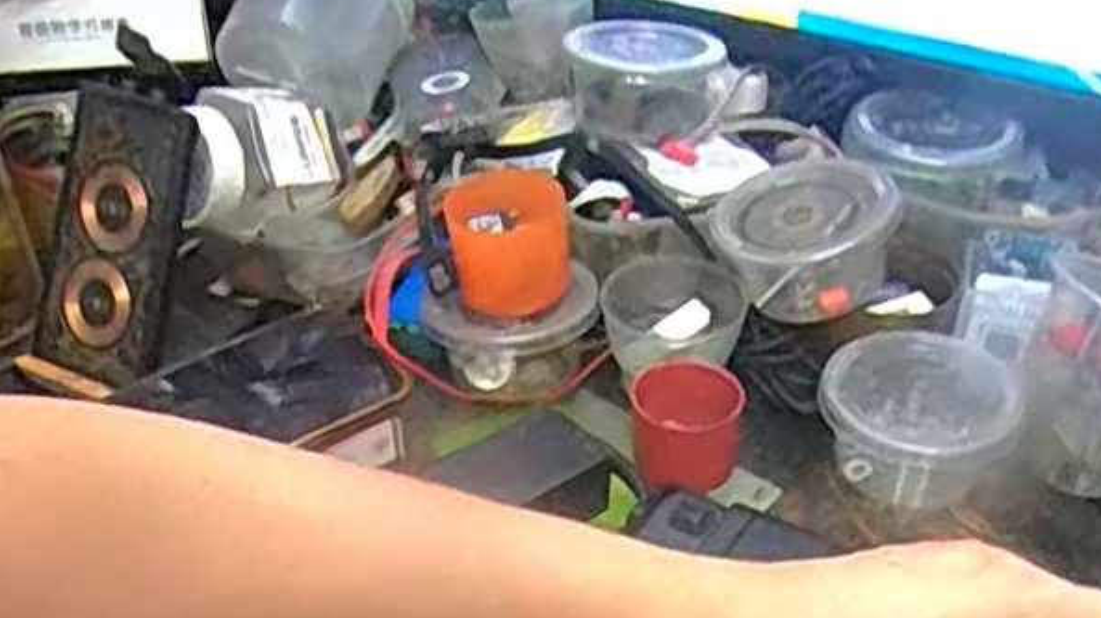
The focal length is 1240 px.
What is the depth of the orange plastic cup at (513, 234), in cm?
53.7
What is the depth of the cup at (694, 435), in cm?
50.8
